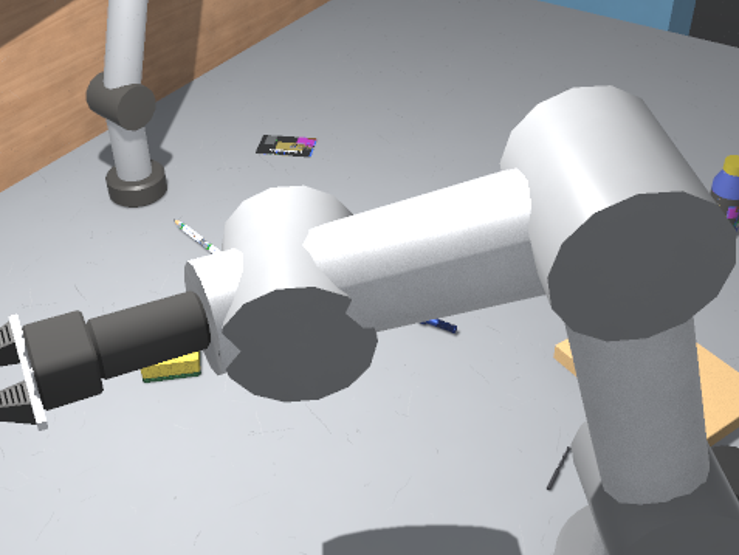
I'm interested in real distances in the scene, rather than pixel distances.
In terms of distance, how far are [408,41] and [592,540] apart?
3.621ft

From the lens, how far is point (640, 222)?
49.3 centimetres

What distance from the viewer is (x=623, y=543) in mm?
694

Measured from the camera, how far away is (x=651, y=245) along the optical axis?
50.4 centimetres

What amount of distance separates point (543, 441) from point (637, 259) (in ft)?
1.60

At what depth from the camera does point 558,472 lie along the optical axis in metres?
0.93

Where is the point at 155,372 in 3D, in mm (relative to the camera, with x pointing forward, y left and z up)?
(1022, 234, -104)

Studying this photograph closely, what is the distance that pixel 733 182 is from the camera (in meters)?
1.17

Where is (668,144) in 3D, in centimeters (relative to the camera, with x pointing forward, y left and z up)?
(53.1, -17.3, 7.7)

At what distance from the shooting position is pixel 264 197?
68.2 centimetres

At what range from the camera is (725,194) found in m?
1.18

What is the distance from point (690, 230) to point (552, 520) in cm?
46.5

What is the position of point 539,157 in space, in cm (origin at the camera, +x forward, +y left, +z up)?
(54.7, -10.1, 7.2)

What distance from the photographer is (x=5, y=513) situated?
2.959 ft

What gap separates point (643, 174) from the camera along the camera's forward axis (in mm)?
494
